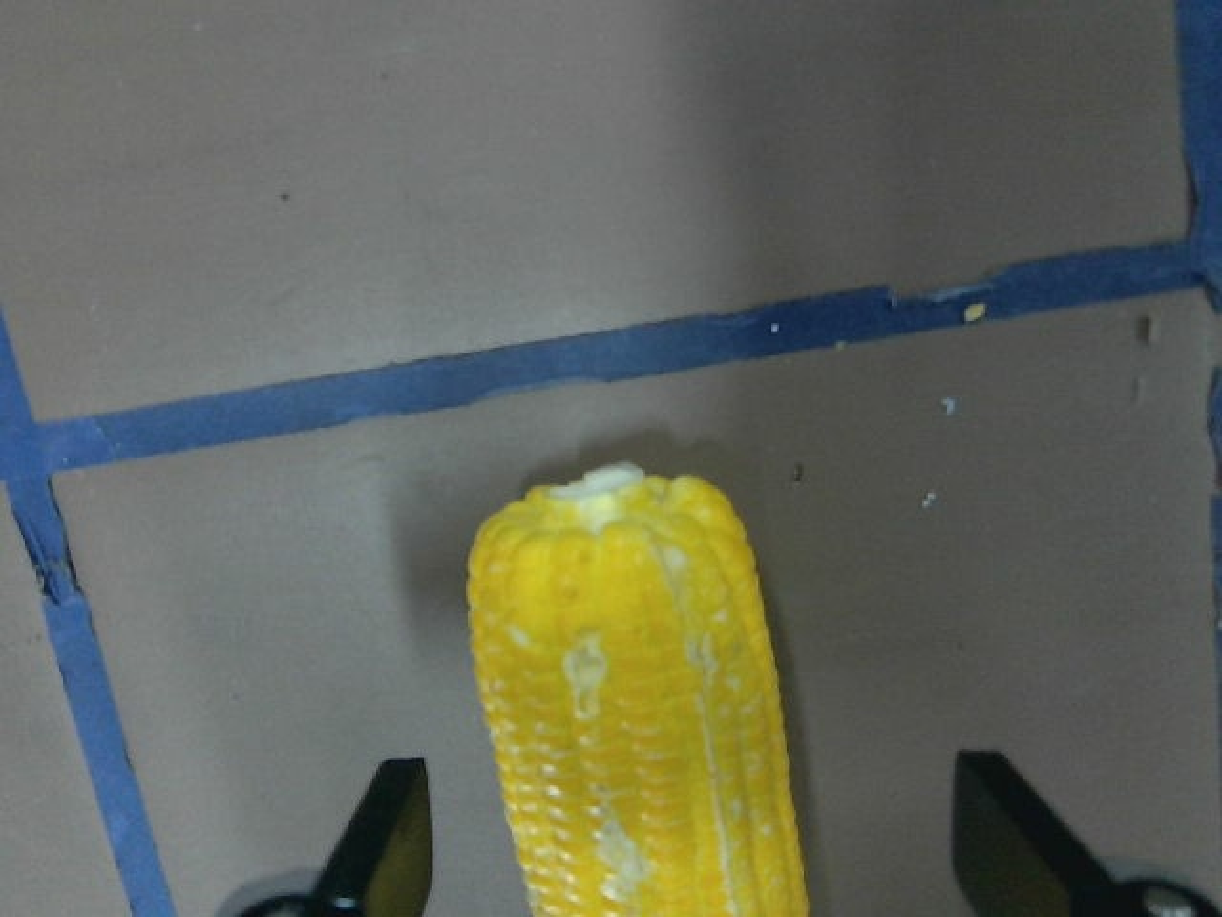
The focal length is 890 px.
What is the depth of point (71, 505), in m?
0.180
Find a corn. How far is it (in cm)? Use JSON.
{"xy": [625, 669], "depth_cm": 13.5}
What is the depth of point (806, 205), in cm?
16.7
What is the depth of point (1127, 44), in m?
0.160
